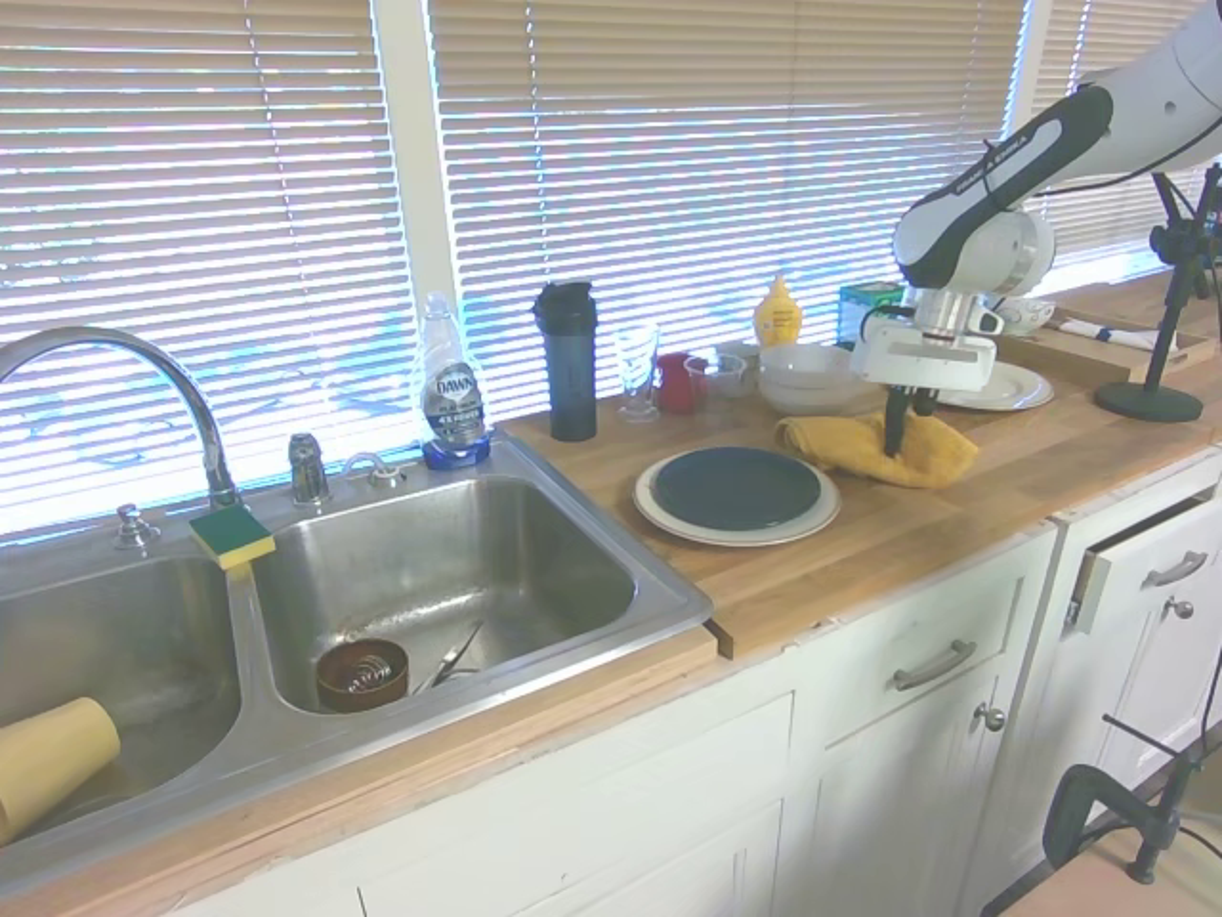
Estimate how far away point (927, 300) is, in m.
0.931
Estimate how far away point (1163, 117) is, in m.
0.630
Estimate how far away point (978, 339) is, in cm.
96.4
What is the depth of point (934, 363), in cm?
97.1
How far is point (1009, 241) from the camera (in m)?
0.809
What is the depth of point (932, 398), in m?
0.996
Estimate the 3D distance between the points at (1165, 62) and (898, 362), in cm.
40.2
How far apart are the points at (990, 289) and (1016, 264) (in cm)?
3.7
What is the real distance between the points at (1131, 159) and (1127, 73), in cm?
7.1
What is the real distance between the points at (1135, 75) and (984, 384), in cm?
42.8
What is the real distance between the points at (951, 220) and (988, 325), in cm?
23.0
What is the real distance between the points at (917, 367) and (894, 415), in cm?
6.9
